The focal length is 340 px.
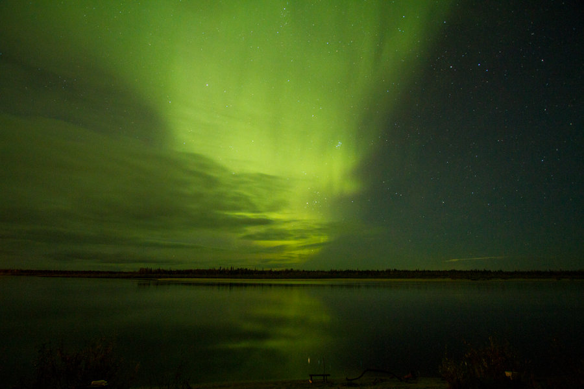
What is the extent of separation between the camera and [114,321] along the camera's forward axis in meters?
26.4

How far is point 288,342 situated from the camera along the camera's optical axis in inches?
766

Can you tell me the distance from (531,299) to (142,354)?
45440 millimetres

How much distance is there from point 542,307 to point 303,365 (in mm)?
30612

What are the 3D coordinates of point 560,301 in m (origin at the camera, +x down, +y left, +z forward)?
(12.45, -31.29, 40.00)

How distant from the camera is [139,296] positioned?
48781 mm

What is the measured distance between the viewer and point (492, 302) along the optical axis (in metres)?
38.3

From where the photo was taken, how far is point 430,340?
750 inches

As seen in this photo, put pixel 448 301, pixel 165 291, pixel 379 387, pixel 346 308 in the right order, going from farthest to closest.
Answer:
pixel 165 291 → pixel 448 301 → pixel 346 308 → pixel 379 387

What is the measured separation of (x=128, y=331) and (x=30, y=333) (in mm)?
5808

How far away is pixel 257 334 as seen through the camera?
2186cm

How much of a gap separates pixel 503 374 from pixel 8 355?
2034cm

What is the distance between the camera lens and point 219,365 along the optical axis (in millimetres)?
14766

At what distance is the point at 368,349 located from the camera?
1744 cm

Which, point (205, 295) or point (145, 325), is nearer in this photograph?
point (145, 325)

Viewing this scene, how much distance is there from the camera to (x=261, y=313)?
1246 inches

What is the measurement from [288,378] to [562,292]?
60473 mm

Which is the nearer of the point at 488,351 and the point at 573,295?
the point at 488,351

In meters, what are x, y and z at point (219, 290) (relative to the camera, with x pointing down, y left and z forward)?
(17.87, 13.51, 64.06)

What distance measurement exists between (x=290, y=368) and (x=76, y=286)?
8158 cm

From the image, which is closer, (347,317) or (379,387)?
(379,387)

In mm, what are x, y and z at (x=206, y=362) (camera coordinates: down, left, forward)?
(7449, 3818, 15234)

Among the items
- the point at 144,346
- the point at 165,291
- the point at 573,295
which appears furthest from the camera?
the point at 165,291
